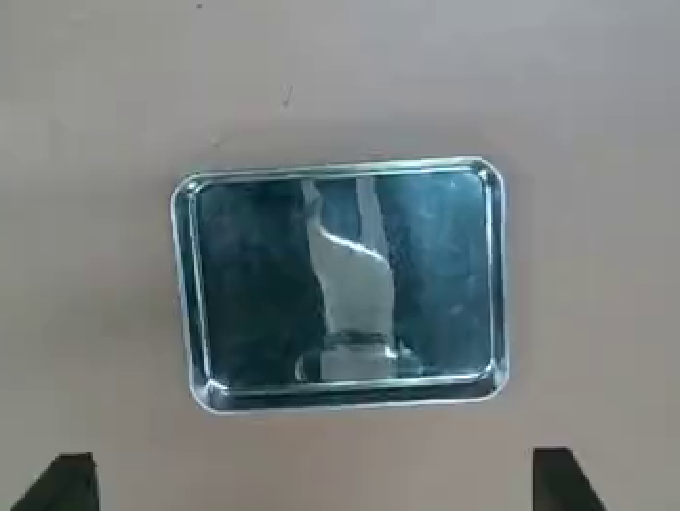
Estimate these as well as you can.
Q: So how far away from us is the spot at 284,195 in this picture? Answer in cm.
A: 59.8
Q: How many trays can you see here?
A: There is one tray.
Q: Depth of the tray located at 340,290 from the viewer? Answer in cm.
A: 61.7
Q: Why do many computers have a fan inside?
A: A fan moves air through the computer to keep its parts from overheating.
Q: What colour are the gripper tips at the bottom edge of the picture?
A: Black or very dark
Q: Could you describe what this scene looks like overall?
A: A shiny rectangular metal tray with rounded corners lies on a plain, pale surface. Its bottom catches a light-coloured reflection, and two dark gripper tips poke in at the lower corners of the view.
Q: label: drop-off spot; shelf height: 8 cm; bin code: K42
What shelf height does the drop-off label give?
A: The label gives a shelf height of 8 cm.
